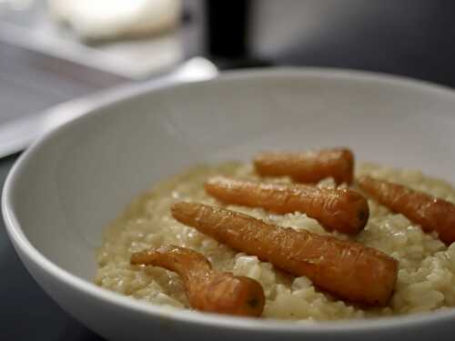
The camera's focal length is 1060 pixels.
The roasted carrot at pixel (300, 253) lies at roughly 38.0 centimeters from the camera.
From the lens, the spot at pixel (85, 156) is about 46.8 centimeters away.
The spot at pixel (385, 268) sits 36.2 centimeters from the camera.
Looking through the camera, the spot at pixel (28, 219) is about 40.6 centimeters away.
The depth at the spot at pixel (414, 159) is 49.9 centimeters.
